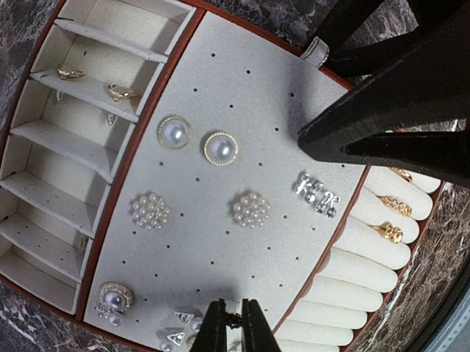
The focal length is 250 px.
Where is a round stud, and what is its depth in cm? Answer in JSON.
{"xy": [221, 147], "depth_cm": 8.7}
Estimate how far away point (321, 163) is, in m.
0.095
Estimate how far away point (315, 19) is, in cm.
10.7
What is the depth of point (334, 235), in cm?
10.1
